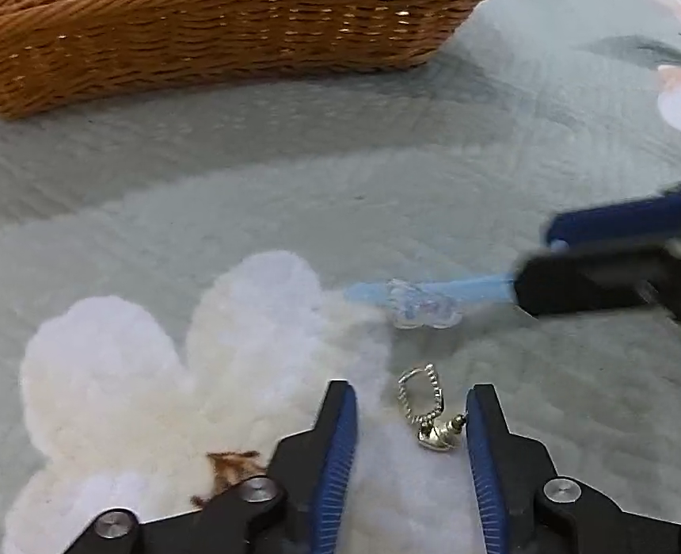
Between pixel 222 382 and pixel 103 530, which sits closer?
pixel 103 530

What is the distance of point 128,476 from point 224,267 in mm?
69

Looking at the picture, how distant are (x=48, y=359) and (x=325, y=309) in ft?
0.283

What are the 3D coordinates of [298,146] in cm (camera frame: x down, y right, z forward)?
(-5.0, -1.7, 18.6)

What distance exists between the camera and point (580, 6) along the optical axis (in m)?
0.343

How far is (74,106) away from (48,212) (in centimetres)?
7.3

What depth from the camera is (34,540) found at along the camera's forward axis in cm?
9.4

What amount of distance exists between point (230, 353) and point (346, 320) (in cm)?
3.5

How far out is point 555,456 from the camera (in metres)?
0.116

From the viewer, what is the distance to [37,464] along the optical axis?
0.351ft

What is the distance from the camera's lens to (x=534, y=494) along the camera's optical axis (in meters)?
0.074

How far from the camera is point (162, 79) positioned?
0.663 ft

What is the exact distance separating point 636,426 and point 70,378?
0.540 feet

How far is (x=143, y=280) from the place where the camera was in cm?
14.5

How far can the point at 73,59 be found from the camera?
6.85 inches

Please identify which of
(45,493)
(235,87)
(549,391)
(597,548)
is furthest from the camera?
(235,87)

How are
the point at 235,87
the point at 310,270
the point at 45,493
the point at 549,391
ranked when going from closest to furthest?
the point at 45,493, the point at 549,391, the point at 310,270, the point at 235,87

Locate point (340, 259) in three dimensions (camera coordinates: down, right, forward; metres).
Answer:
(-0.005, 0.000, 0.153)

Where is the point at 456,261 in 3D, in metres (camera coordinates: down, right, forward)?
(-0.005, 0.037, 0.155)

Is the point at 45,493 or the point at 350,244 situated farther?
the point at 350,244

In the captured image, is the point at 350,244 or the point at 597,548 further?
the point at 350,244

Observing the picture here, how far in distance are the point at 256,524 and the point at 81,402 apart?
0.075 metres

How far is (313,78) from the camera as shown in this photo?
8.59 inches
